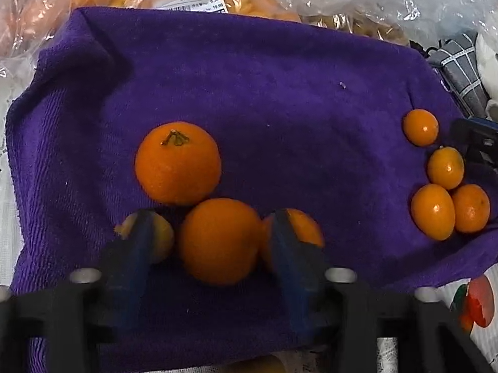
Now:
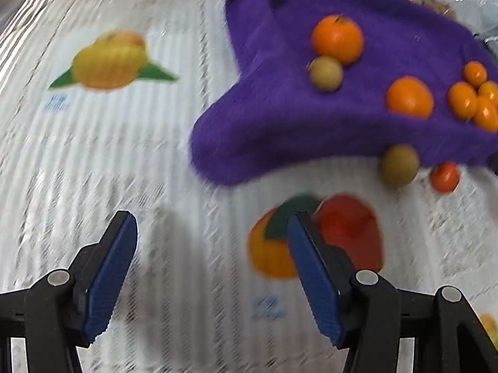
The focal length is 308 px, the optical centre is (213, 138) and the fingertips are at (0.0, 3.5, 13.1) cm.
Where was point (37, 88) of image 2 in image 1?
out of view
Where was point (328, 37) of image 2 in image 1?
[153, 171]
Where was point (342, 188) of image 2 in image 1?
out of view
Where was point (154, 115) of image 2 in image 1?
out of view
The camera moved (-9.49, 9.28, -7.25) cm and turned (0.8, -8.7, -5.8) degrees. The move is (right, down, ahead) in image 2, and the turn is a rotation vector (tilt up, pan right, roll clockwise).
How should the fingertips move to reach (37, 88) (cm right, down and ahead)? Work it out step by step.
Same point in image 1: out of view, so can't triangulate
Depth: about 18.4 cm
Right of the camera: about -12.0 cm
Down from the camera: about -3.4 cm
Offset = (right, down, depth) - fingertips = (-12.0, -3.4, 18.4) - (0.0, 3.5, 13.1) = (-12.0, -6.9, 5.3) cm
Between the fingers? no
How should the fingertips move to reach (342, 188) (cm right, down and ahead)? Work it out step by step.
Same point in image 1: out of view, so can't triangulate
Depth: about 17.1 cm
Right of the camera: about 7.8 cm
Down from the camera: about 3.0 cm
Offset = (right, down, depth) - fingertips = (7.8, 3.0, 17.1) - (0.0, 3.5, 13.1) = (7.8, -0.5, 4.0) cm
Between the fingers? no
